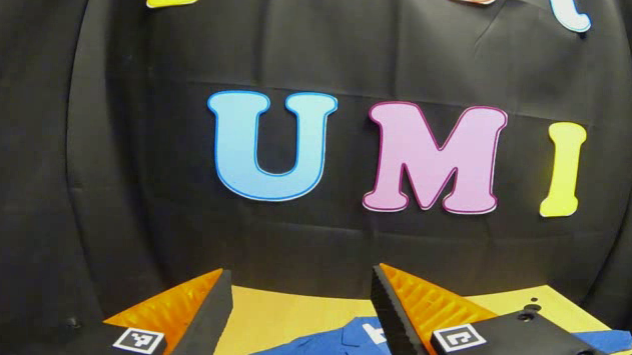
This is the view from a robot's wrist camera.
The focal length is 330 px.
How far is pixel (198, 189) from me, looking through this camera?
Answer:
86.4 cm.
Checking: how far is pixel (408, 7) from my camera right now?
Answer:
71.7 cm.
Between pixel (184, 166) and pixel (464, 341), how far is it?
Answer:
88.6 cm.
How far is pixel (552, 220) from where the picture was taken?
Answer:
76.9 cm.
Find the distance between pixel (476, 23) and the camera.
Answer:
70.6 cm.
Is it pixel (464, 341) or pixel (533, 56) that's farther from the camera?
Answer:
Pixel (533, 56).
